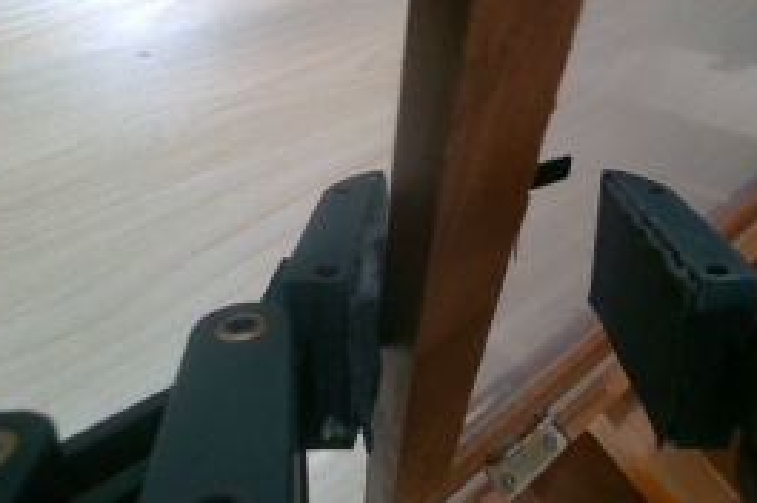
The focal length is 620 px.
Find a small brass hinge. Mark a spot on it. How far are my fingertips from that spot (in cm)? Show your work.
Where the fingertips would meet: pixel (487, 218), depth: about 11.2 cm
Small brass hinge: pixel (512, 472), depth: about 15.7 cm
Ahead = object depth - fingertip depth = 15.7 - 11.2 = 4.5 cm
Right of the fingertips: about 1.1 cm
Down from the fingertips: about 6.7 cm
Distance = sqrt(ahead^2 + right^2 + down^2) = sqrt(4.5^2 + 1.1^2 + 6.7^2) = 8.1 cm
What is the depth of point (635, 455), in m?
0.17
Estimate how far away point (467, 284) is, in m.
0.07
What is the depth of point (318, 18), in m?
0.32
